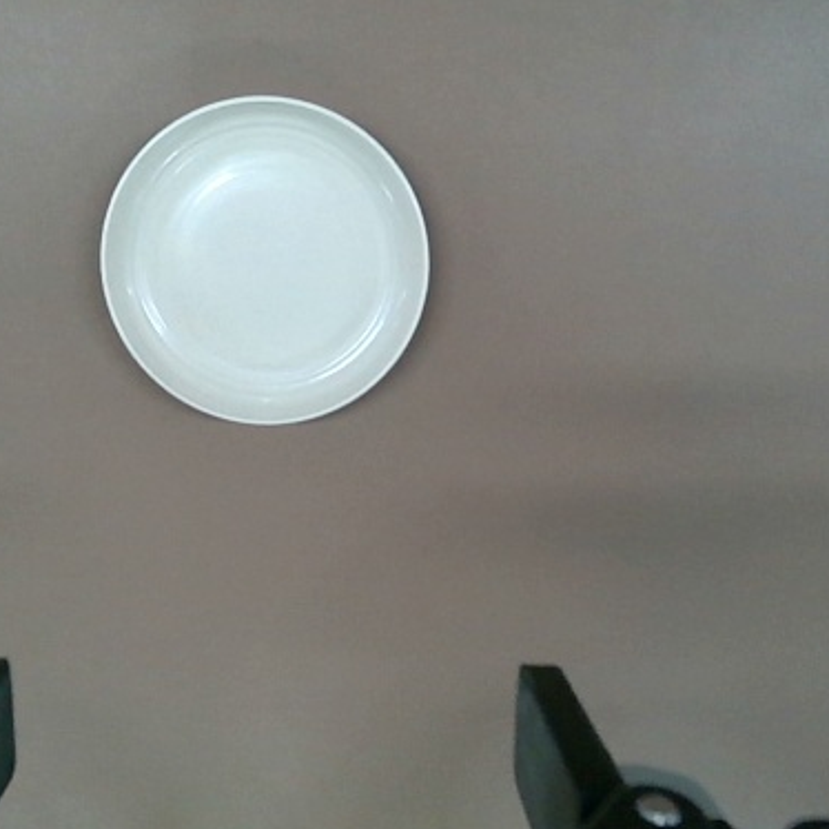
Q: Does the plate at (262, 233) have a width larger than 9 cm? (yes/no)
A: Yes
